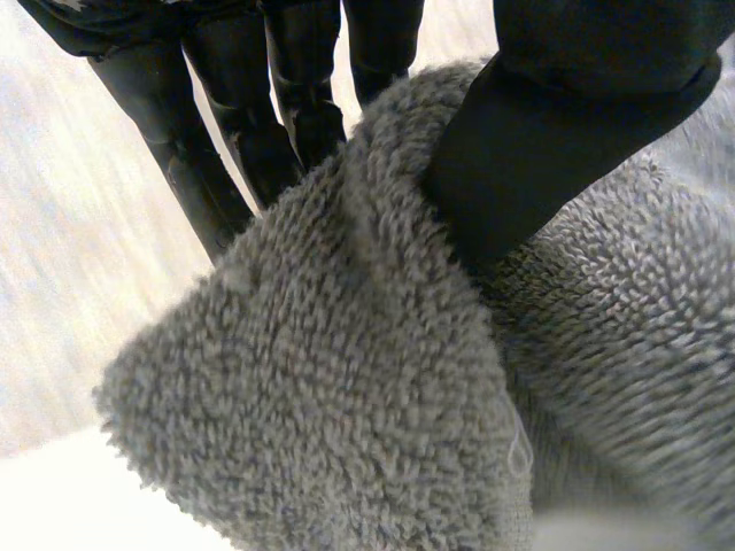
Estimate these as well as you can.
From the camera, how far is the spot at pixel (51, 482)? 20.4 in, roughly.
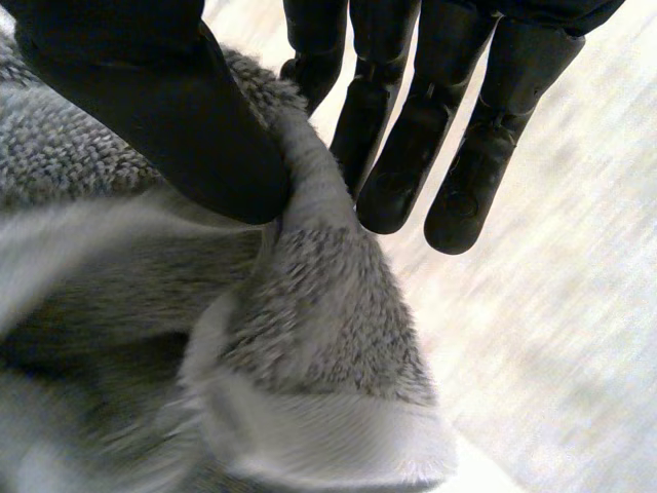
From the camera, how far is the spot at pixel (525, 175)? 21.4 in, roughly.
